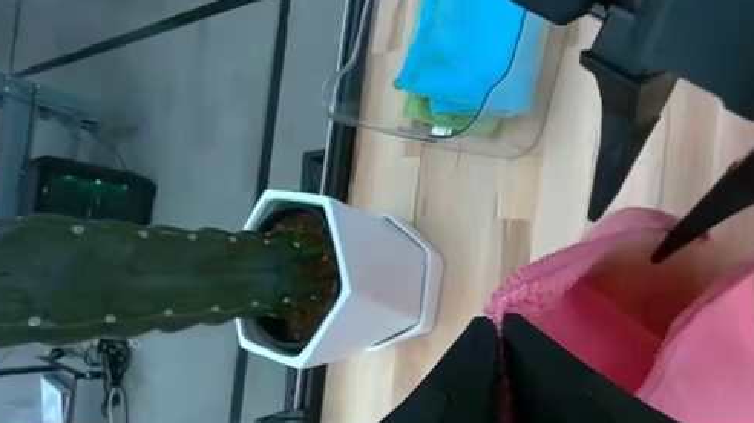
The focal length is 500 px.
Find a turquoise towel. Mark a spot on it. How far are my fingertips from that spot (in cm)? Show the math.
Where the fingertips would meet: pixel (494, 339), depth: about 11.0 cm
Turquoise towel: pixel (463, 46), depth: about 40.2 cm
Forward = object depth - fingertip depth = 40.2 - 11.0 = 29.2 cm
Right of the fingertips: about 0.2 cm
Down from the fingertips: about -18.6 cm
Straight-line distance = sqrt(forward^2 + right^2 + down^2) = sqrt(29.2^2 + 0.2^2 + (-18.6)^2) = 34.6 cm
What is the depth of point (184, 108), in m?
2.410
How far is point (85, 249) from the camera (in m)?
0.251
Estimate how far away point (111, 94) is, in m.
2.882
